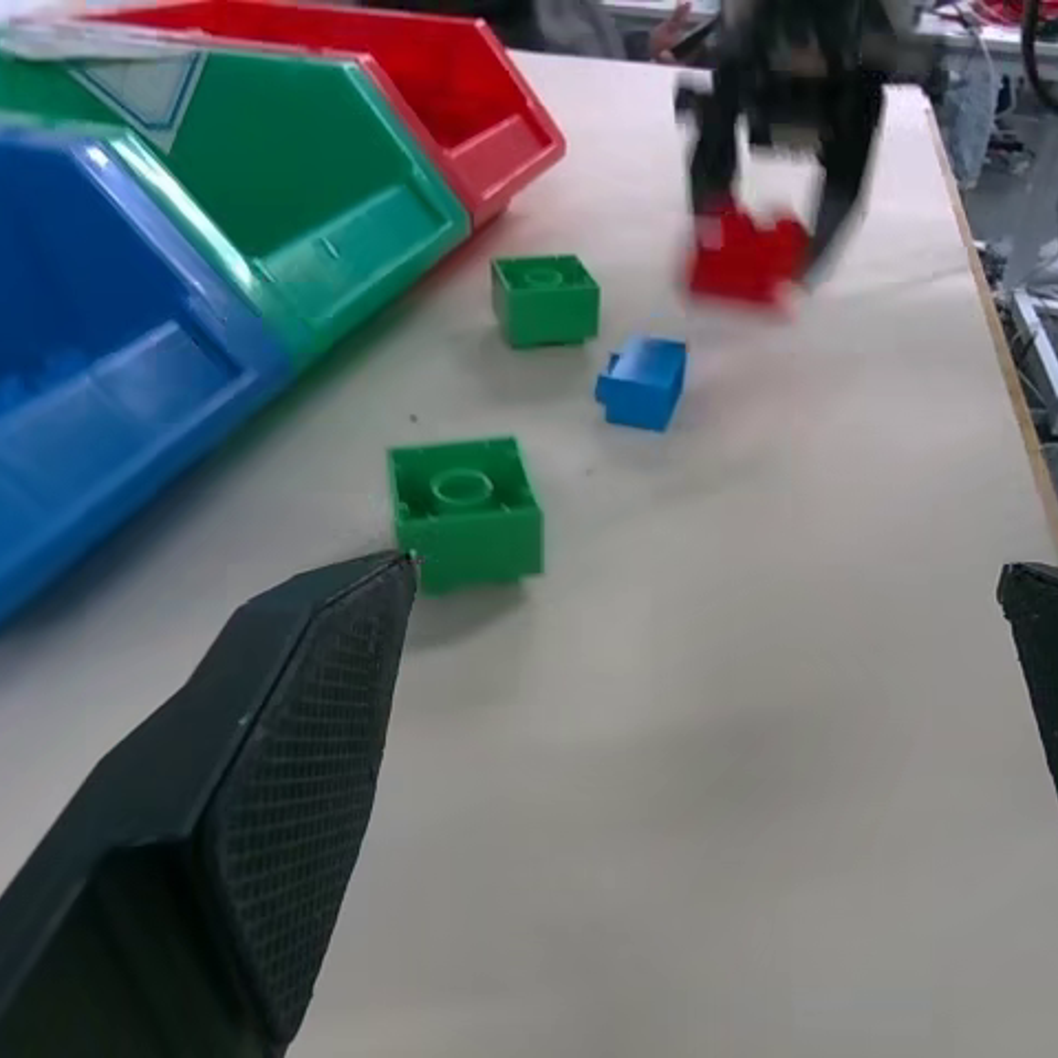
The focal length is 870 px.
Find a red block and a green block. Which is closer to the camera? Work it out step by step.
Red block: pixel (746, 263), depth ≈ 30.4 cm
Green block: pixel (461, 497), depth ≈ 20.6 cm
Compare the depths: 20.6 < 30.4
Answer: green block
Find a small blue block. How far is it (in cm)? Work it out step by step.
Position in the image: (642, 380)
Edge pixels: (600, 375), (683, 388)
Span in pixels = √((683 - 600)² + (388 - 375)²) = 84 px
Physical span ≈ 2.6 cm
Depth = focal length × physical span / span in pixels = 870 × 2.6 / 84 = 26.9 cm
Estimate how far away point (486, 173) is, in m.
0.347
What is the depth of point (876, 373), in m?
0.302
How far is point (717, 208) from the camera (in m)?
0.304
